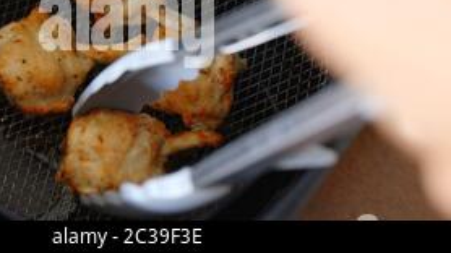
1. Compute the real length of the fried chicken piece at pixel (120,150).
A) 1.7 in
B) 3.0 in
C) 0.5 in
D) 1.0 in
B
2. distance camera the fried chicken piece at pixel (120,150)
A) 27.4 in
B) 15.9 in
A
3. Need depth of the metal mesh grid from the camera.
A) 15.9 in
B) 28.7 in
B
